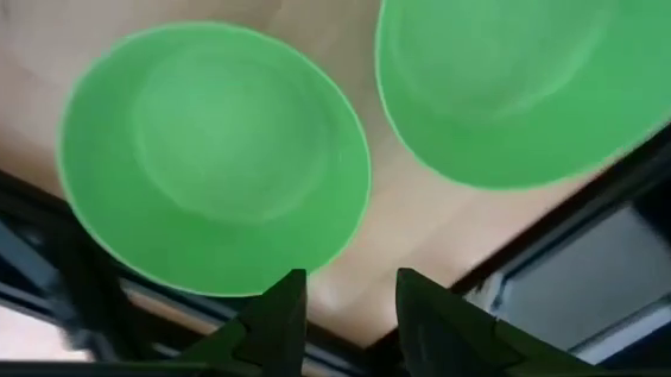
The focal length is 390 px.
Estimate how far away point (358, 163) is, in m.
0.18
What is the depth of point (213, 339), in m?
0.07
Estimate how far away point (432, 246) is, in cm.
24.5
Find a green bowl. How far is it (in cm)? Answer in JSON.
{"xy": [214, 152], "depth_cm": 19.6}
